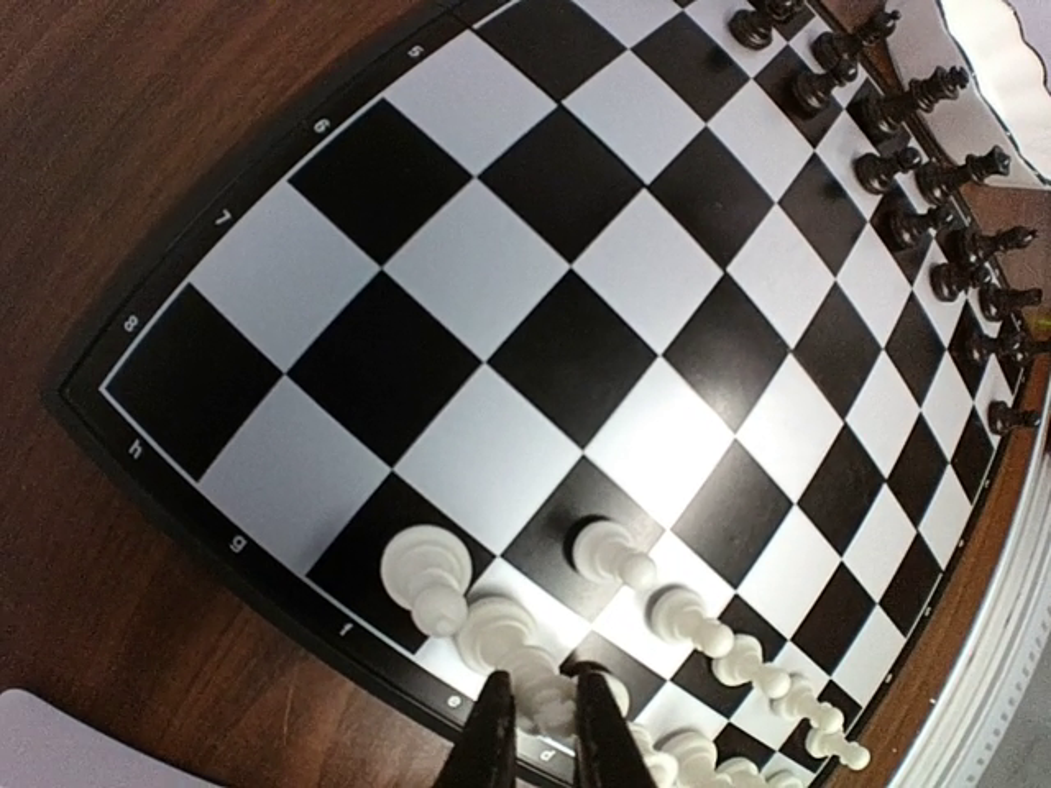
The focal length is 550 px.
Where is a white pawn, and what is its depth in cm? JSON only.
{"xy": [608, 557], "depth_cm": 12.4}
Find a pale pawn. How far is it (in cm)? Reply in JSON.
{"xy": [823, 746], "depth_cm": 15.2}
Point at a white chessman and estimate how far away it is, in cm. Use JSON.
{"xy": [680, 619], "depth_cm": 13.1}
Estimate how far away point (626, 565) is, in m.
0.121
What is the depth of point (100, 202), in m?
0.108
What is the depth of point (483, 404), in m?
0.124
